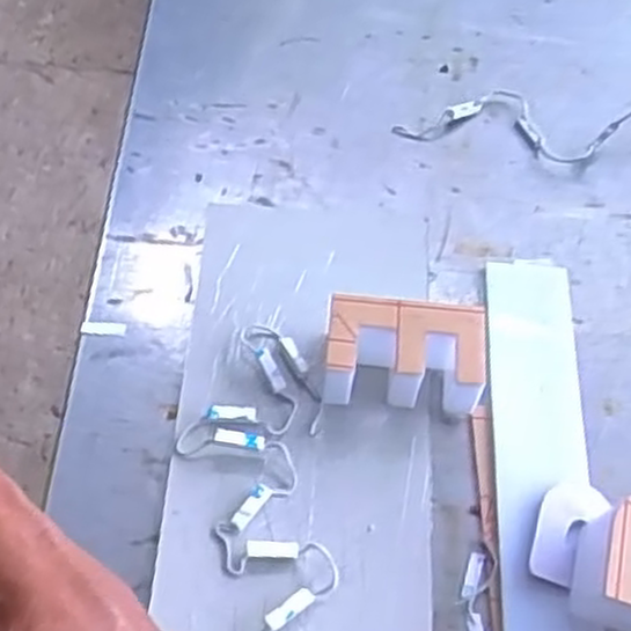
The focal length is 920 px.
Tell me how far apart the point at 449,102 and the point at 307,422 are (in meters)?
0.269

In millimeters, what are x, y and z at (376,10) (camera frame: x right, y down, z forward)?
(45, -223, 677)

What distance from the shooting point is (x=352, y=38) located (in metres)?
0.665

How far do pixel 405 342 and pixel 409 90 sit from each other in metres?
0.237

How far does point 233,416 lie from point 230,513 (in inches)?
2.10

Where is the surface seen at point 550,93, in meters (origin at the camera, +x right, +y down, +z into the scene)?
(0.167, -0.158, 0.659)

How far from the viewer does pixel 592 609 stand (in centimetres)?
45.5

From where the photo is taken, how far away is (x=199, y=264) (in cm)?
55.9

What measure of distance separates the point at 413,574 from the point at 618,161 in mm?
323

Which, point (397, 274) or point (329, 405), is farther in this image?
point (397, 274)

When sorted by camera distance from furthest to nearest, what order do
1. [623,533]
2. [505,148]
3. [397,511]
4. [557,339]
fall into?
[505,148] > [557,339] > [397,511] > [623,533]

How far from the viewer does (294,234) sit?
1.863 feet

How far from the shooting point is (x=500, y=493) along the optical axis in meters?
0.480

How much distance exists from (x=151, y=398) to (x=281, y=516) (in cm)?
10.0

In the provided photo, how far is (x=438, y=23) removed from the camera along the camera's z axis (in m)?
0.685

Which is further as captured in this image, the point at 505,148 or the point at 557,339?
the point at 505,148

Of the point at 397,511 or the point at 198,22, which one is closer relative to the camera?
the point at 397,511

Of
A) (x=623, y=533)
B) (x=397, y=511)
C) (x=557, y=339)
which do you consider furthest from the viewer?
(x=557, y=339)

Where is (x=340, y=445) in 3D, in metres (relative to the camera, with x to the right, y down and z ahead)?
(0.014, 0.071, 0.499)

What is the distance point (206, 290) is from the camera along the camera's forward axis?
0.549 meters

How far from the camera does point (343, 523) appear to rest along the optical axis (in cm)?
47.4

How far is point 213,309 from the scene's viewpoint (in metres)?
0.542

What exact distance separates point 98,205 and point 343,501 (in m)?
1.132
